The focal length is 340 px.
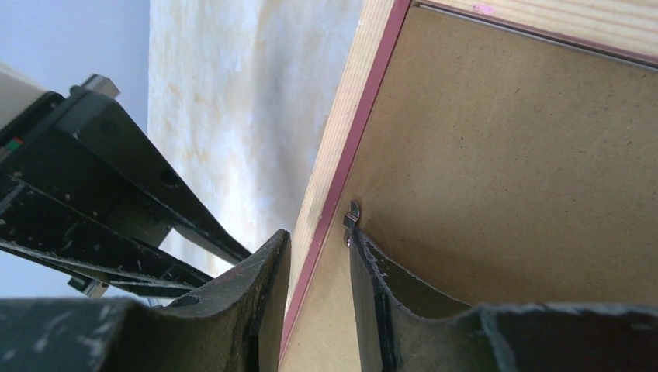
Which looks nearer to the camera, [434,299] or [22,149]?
[434,299]

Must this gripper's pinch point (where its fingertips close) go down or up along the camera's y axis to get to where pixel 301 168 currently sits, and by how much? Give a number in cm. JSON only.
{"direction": "up", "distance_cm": 3.2}

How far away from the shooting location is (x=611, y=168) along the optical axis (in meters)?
0.079

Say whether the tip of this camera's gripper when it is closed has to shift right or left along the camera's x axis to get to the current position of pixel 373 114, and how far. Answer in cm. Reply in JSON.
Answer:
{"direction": "right", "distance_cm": 2.2}

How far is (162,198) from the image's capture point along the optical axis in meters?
0.154

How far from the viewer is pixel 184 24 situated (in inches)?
14.27

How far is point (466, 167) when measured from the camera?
0.108 m

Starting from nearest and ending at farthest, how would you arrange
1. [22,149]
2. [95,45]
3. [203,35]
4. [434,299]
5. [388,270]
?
1. [434,299]
2. [388,270]
3. [22,149]
4. [203,35]
5. [95,45]

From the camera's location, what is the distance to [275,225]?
0.761 ft

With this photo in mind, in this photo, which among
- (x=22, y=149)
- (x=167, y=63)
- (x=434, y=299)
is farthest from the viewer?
(x=167, y=63)

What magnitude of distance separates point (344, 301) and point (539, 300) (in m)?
0.091

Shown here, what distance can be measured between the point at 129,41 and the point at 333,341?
565 mm

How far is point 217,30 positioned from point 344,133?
8.47 inches

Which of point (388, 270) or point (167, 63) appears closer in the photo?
point (388, 270)

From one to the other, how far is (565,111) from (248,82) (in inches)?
8.39

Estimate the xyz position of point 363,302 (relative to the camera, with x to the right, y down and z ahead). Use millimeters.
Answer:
(10, 34, 98)

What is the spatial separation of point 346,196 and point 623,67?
10.3 cm

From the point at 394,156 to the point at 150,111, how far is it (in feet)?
1.690

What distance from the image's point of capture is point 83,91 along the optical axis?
137 millimetres

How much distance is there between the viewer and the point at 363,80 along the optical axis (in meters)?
0.129

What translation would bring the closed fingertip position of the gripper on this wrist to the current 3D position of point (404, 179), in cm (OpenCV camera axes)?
(3.3, -2.4, -2.0)

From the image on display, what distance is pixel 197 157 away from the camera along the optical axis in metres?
0.359

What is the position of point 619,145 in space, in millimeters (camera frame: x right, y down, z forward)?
(68, -10, 78)

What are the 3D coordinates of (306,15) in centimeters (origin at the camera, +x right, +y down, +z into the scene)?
(-1.3, -9.7, 18.7)

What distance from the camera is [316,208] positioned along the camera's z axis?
0.518 ft

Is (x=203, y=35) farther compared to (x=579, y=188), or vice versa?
(x=203, y=35)

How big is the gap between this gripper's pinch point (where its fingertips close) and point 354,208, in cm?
1.9
